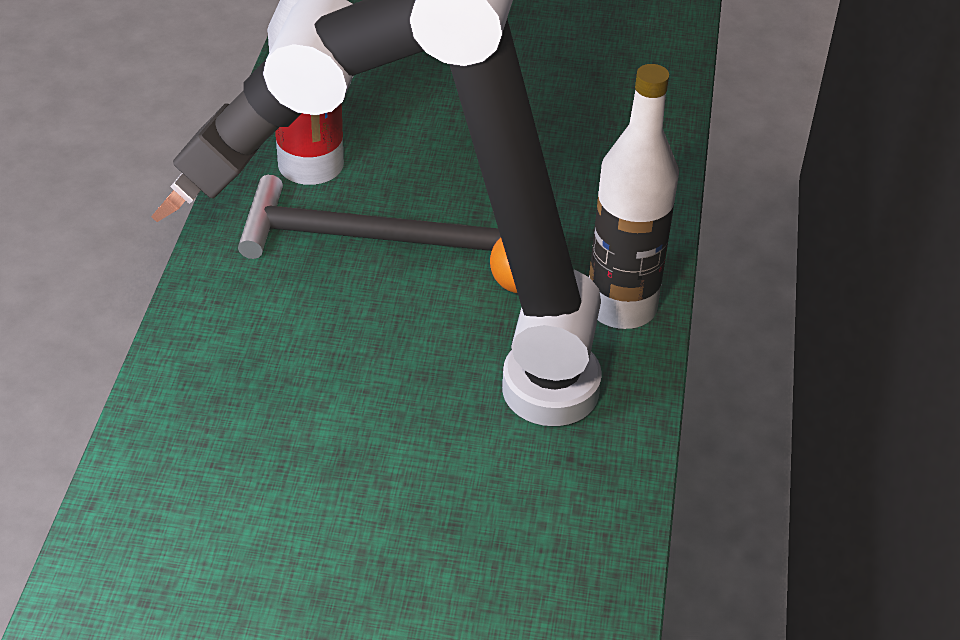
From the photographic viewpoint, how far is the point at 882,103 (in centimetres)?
203.8

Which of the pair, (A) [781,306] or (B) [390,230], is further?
(A) [781,306]

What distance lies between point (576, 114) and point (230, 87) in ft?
4.555

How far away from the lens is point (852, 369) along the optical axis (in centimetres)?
198.1

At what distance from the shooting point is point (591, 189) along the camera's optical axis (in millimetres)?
1806

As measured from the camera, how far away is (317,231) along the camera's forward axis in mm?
1728

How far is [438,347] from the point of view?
1.624 m

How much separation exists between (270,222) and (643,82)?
48.0 centimetres

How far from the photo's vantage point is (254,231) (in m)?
1.699

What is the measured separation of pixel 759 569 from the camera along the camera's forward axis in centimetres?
235.0

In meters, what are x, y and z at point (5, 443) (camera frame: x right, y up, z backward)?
(-0.745, -0.194, -2.474)

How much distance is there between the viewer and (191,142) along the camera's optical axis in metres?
1.421

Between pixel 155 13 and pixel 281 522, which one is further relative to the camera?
pixel 155 13

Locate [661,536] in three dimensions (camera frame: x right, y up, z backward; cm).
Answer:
(16.9, -20.1, -146.3)

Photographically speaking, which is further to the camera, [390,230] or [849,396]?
[849,396]

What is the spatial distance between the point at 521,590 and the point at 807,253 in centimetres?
140.5

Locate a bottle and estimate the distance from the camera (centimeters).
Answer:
(635, 209), 153.3 centimeters

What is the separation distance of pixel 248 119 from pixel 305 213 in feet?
1.042
